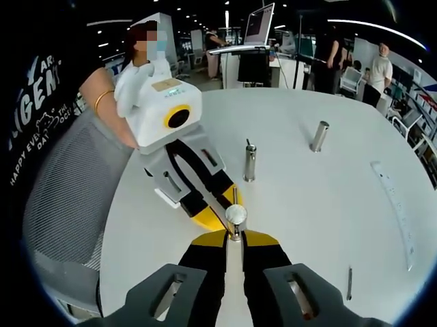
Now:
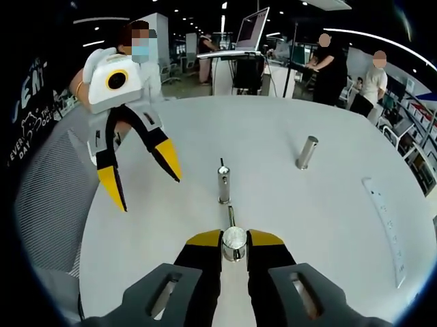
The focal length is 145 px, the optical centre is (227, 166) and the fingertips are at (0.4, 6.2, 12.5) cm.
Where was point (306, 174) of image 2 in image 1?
[320, 156]
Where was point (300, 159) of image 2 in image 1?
[313, 143]
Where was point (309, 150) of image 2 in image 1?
[321, 134]
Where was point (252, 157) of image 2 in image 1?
[270, 141]
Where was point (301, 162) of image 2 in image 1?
[315, 146]
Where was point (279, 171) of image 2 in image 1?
[295, 153]
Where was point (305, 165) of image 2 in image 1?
[318, 148]
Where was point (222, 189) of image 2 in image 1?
[249, 166]
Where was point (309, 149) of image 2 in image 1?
[321, 133]
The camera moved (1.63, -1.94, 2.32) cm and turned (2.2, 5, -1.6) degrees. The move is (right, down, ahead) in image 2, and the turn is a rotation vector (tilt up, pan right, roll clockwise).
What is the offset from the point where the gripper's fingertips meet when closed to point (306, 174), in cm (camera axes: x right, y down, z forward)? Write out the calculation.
Same point in image 1: (320, 156)
Lens distortion: too large to triangulate
Depth by eye ≈ 23.8 cm
Right of the camera ≈ 14.6 cm
Down from the camera ≈ 1.3 cm
Offset = (right, down, depth) - fingertips = (14.6, 1.3, 23.8) - (0.4, 6.2, 12.5) = (14.2, -4.9, 11.3) cm
Between the fingers? no
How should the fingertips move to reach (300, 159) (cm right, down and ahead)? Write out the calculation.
Same point in image 1: (313, 143)
Lens distortion: too large to triangulate
Depth by eye ≈ 24.3 cm
Right of the camera ≈ 13.4 cm
Down from the camera ≈ -1.4 cm
Offset = (right, down, depth) - fingertips = (13.4, -1.4, 24.3) - (0.4, 6.2, 12.5) = (13.0, -7.6, 11.8) cm
Between the fingers? no
